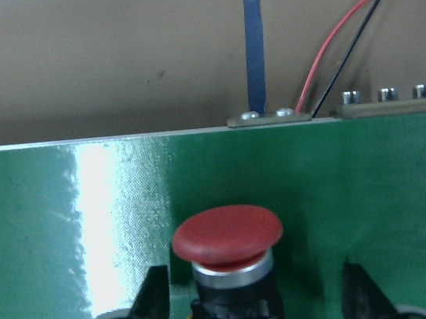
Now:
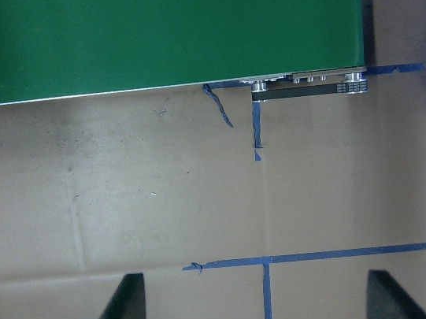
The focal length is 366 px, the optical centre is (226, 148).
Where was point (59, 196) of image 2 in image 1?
out of view
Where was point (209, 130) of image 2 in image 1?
out of view
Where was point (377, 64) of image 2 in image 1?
out of view
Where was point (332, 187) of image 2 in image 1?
out of view
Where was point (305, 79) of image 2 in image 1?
out of view
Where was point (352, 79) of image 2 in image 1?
out of view
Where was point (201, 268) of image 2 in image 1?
out of view
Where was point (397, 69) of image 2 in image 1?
out of view
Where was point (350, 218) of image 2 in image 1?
out of view
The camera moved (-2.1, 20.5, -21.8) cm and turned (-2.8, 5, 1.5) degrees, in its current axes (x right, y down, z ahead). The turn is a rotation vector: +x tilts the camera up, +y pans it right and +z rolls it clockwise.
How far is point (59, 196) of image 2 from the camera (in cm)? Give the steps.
In image 1: out of view, so can't triangulate
Depth ≈ 47.9 cm
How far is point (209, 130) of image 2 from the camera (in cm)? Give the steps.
In image 1: out of view, so can't triangulate
Depth ≈ 46.8 cm
